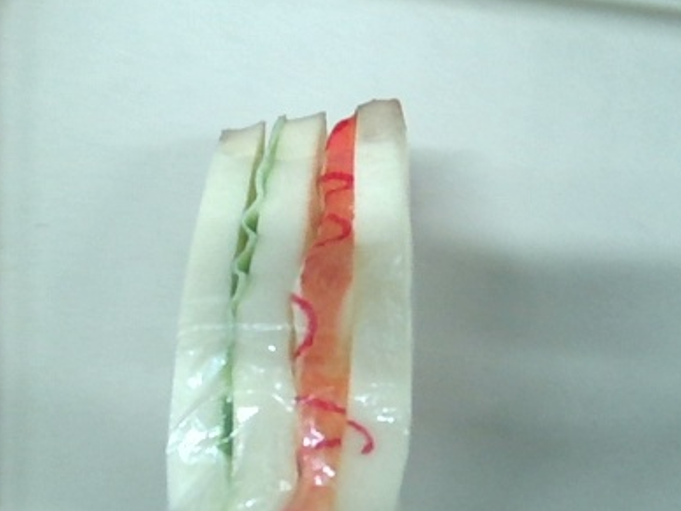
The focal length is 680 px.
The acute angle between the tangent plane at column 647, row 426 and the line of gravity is 90°.
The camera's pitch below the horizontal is 79°.
